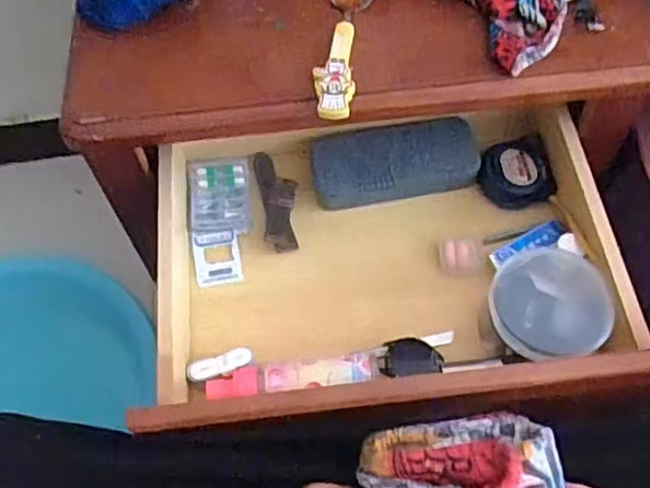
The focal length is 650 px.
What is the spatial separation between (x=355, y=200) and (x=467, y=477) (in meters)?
0.297

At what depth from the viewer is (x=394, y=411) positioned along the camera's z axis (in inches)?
19.81

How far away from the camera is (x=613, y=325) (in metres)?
0.513

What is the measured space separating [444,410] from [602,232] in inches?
7.83

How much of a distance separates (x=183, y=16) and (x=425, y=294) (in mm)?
322

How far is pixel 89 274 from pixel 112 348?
0.345ft

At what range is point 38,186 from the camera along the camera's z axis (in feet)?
4.173

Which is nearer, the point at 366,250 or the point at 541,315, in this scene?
the point at 541,315

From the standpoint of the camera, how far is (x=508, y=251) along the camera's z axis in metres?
0.578

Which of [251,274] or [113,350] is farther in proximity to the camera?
[113,350]

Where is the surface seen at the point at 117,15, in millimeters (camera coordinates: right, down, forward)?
(-170, -187, 534)

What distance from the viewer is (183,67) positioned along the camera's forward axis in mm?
521

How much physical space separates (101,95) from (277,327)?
0.785 ft

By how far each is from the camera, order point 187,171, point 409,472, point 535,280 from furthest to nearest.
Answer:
point 187,171 > point 535,280 > point 409,472

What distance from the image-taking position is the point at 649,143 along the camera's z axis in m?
0.608

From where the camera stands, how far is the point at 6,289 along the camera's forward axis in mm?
843

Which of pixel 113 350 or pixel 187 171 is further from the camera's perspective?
pixel 113 350

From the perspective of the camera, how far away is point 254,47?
1.744 feet

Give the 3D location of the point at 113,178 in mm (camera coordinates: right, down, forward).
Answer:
(-184, -56, 564)

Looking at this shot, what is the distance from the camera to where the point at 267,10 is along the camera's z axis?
21.85 inches

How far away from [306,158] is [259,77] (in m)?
0.132

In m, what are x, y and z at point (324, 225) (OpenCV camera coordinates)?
(-0.001, -0.017, 0.617)

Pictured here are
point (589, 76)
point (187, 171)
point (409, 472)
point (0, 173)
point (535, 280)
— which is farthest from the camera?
point (0, 173)
